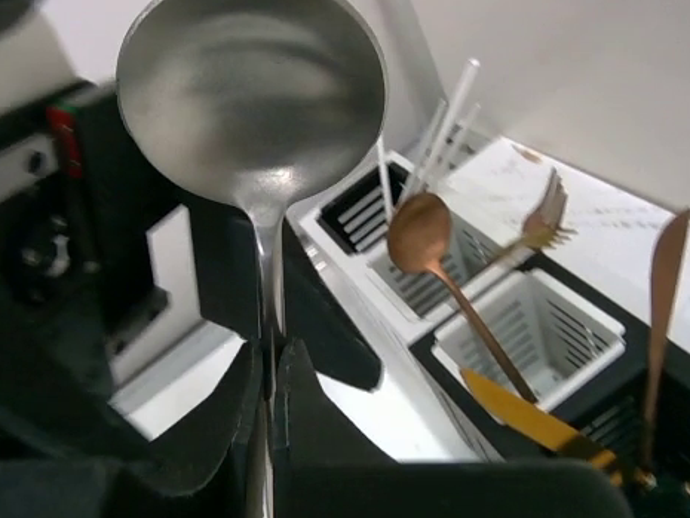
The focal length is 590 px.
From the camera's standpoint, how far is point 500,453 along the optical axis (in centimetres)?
30.6

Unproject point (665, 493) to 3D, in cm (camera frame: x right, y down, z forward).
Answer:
(15.9, 11.7, 30.0)

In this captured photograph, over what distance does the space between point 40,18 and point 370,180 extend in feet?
1.252

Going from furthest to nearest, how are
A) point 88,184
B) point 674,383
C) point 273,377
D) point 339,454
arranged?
point 674,383, point 88,184, point 273,377, point 339,454

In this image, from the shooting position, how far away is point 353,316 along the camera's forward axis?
1.957ft

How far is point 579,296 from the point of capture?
0.351m

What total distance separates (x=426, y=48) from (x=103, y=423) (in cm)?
66.2

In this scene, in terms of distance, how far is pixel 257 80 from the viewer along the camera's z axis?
119 mm

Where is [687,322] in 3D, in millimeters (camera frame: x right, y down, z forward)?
(255, 48, 453)

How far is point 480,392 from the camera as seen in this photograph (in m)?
0.300

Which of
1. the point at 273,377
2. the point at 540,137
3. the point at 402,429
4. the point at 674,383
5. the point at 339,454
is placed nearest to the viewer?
the point at 339,454

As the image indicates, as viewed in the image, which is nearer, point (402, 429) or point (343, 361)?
point (343, 361)

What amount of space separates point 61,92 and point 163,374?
568mm

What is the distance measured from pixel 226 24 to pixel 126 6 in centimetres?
51.7

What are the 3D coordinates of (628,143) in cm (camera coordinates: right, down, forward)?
(24.1, -9.9, 52.1)

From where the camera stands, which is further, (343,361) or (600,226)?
(600,226)

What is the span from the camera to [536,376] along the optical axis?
441 mm

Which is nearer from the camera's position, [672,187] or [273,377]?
[273,377]

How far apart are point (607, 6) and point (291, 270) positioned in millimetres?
375

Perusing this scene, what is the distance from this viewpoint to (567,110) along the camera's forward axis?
561 mm

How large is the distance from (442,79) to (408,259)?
0.431m

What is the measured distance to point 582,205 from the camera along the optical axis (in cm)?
57.1

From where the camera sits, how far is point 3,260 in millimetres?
149
